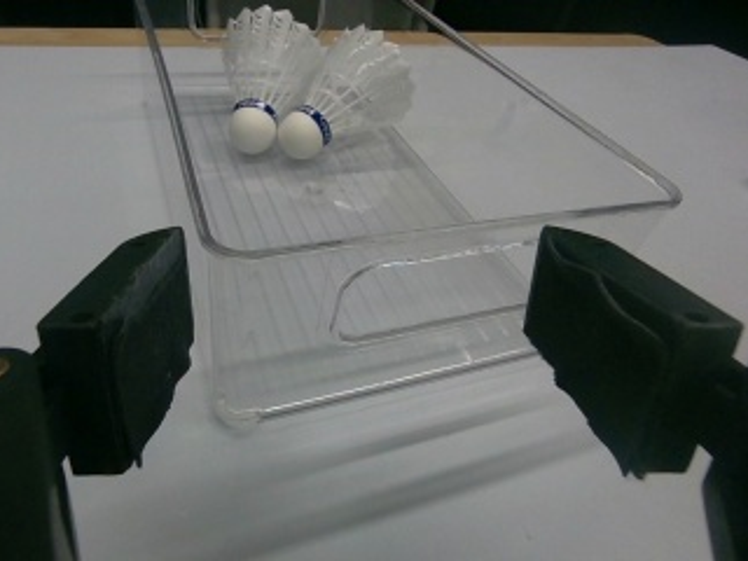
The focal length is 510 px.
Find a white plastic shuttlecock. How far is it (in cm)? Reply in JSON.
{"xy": [361, 92], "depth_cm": 28.2}
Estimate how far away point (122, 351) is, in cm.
7.4
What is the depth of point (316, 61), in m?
0.299
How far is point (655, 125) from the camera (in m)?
0.414
